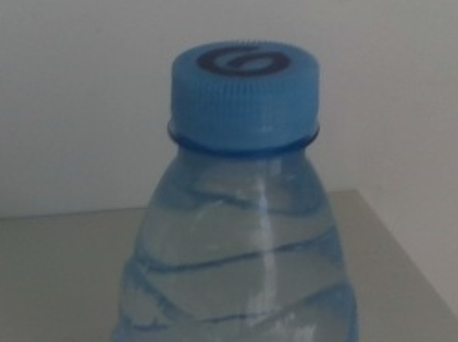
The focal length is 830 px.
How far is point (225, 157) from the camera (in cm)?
17.6
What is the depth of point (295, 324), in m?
0.20
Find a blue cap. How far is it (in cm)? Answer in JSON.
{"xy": [245, 81], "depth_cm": 16.9}
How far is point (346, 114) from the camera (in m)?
0.46
